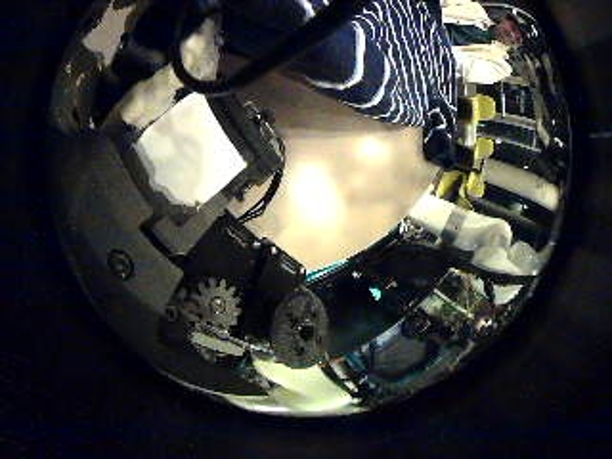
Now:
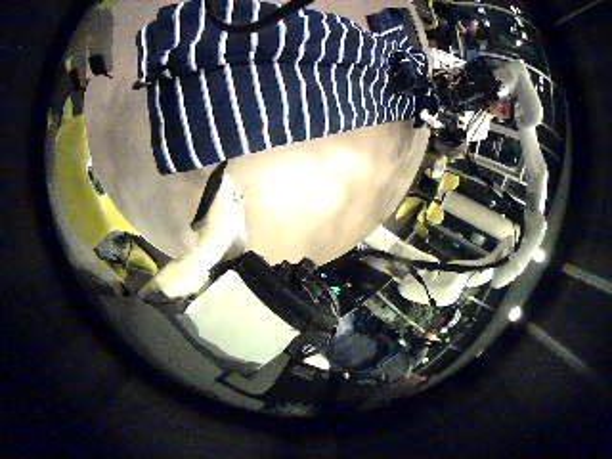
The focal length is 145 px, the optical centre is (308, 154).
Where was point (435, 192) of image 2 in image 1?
[471, 161]
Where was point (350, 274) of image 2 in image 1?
[396, 272]
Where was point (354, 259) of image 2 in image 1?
[398, 246]
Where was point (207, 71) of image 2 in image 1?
moved
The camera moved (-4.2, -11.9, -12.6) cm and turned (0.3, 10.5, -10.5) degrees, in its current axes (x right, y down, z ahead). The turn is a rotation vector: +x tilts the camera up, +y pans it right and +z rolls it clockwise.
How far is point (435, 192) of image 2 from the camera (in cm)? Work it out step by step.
In image 1: (471, 161)
Lens distortion: too large to triangulate
Estimated depth ~ 231.3 cm
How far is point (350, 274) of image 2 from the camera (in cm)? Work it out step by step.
In image 1: (396, 272)
Lens distortion: too large to triangulate
Estimated depth ~ 44.5 cm
